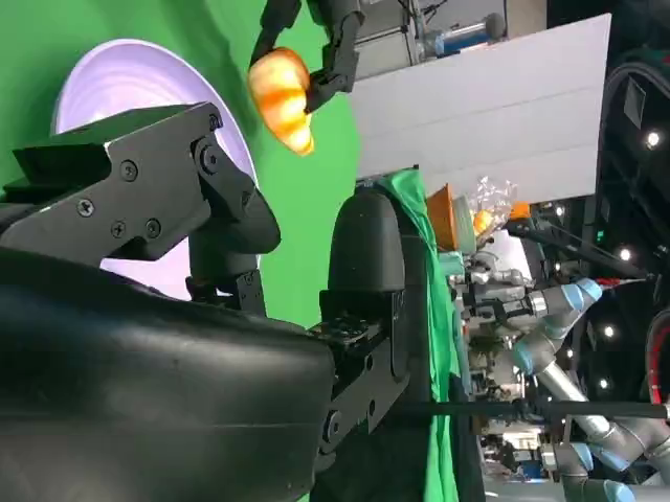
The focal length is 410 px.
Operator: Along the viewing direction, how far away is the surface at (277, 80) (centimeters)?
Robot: 36.9 cm
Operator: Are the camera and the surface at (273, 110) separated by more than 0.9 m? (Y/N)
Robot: N
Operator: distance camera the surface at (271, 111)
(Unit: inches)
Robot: 14.9 in
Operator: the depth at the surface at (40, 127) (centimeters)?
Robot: 22.3 cm
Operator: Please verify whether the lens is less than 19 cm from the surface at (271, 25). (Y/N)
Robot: N
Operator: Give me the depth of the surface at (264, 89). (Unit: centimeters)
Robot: 37.1 cm
